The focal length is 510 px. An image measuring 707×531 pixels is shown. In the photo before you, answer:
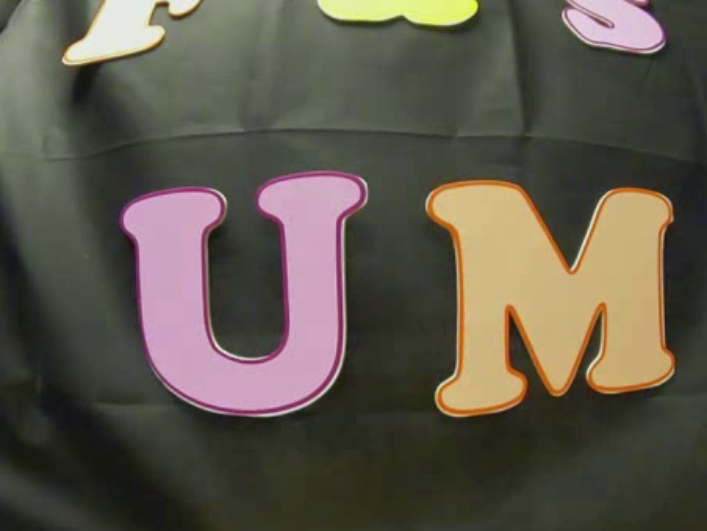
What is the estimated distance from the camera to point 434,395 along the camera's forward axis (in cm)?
55.6

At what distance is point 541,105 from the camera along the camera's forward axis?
0.587 metres

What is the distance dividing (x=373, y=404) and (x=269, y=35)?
1.901 ft

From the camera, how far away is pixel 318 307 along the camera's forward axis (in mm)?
564

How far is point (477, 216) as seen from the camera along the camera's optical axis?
1.860 ft

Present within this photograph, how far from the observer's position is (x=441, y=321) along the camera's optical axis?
0.561 metres

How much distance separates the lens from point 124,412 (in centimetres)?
57.0

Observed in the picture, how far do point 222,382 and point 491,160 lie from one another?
438mm

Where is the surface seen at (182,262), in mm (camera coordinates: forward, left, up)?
(580, 205, 10)

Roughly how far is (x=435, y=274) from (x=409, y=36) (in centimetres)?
37.0

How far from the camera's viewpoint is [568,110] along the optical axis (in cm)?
58.5

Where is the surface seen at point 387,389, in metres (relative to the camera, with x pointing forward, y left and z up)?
(0.557, -0.038, -0.160)

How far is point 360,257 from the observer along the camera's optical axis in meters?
0.566

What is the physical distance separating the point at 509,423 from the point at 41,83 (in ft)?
2.923

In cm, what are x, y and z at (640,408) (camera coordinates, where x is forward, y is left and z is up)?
(54.9, -37.3, -19.9)

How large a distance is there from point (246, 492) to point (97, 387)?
246 millimetres

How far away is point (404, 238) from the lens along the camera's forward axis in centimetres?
57.0

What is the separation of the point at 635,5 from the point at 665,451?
0.782 m
